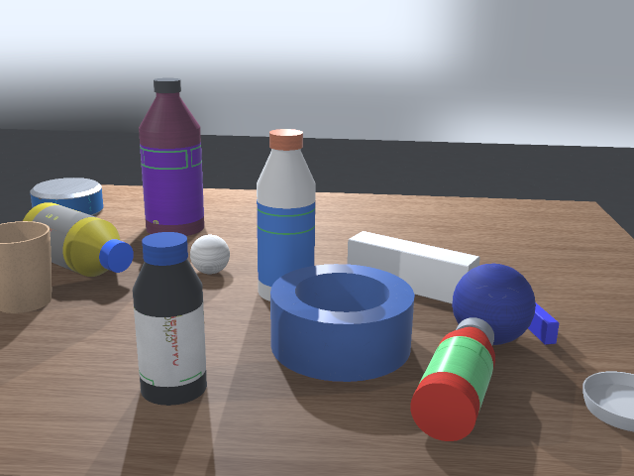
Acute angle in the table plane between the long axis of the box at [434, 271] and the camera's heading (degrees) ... 58
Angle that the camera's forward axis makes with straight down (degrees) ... 70
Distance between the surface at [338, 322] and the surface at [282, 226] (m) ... 0.143
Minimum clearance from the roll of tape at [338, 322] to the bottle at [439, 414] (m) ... 0.028
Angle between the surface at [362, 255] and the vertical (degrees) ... 0
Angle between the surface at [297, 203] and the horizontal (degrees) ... 90
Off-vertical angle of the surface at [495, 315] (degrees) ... 9
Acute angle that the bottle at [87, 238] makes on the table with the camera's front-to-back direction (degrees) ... 53
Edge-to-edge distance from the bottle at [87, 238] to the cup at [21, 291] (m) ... 0.024
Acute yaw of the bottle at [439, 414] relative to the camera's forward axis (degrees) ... 22
